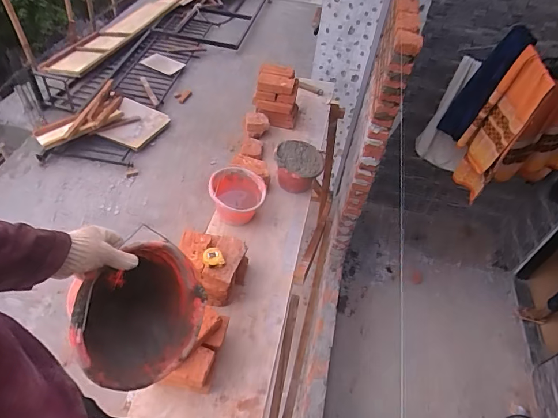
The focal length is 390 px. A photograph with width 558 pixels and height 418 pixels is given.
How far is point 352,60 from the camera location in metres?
2.64

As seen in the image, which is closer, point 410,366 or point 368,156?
point 368,156

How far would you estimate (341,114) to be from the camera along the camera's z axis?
253.7 centimetres

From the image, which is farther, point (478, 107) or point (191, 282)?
point (478, 107)

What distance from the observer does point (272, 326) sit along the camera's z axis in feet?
4.59

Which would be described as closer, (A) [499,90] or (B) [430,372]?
(A) [499,90]

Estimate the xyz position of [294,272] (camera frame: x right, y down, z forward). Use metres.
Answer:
(0.065, 0.259, 1.577)

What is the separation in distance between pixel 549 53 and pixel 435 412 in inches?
88.97

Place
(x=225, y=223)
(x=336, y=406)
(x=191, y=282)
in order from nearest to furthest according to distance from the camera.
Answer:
(x=191, y=282) < (x=225, y=223) < (x=336, y=406)

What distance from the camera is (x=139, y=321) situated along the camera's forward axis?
0.79 meters

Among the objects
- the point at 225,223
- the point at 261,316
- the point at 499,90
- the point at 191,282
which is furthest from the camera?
the point at 499,90

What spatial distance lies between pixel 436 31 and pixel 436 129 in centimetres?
62.7

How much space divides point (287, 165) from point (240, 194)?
0.26 meters

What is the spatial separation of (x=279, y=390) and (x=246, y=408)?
26.2 cm

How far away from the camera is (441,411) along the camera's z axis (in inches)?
92.20

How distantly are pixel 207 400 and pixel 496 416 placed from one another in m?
2.02

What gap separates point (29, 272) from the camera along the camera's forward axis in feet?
1.68

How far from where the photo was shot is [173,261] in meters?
0.73

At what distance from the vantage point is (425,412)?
2.33 meters

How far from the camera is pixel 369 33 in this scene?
2.48 m

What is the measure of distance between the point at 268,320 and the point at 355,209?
1.10 meters

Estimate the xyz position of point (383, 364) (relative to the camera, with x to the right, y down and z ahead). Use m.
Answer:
(0.666, 0.992, 2.465)

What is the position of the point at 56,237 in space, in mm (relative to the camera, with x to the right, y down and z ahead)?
(-299, 38, 519)
